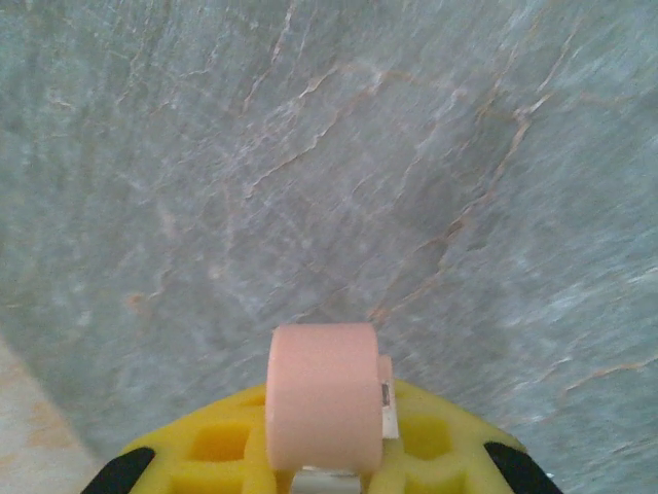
Operator: Please tell me the depth of the spot at x=485, y=28 as seen from the camera. In centimeters, please. Reply in plain English.
Robot: Close to 16.9 centimetres.
Operator: Camera distance of the spot at x=477, y=272, in centimeters? Reply in plain English.
Robot: Approximately 20.4 centimetres.
Operator: Range to the pink stapler located at x=324, y=396, in centimeters? Reply in plain English.
Robot: The pink stapler located at x=324, y=396 sits about 5.9 centimetres away.
Operator: which of the spot at x=324, y=349 and the spot at x=565, y=103 does the camera see from farther away
Reply in plain English.
Robot: The spot at x=565, y=103, by depth.
Operator: how far behind the spot at x=655, y=176, depth-wise, is the spot at x=89, y=91, in centimeters? Reply in plain English.
Robot: 8.0 centimetres more distance.
Operator: Depth of the spot at x=104, y=116 from the viewer, in centimeters? Reply in plain English.
Robot: I'd say 25.0 centimetres.
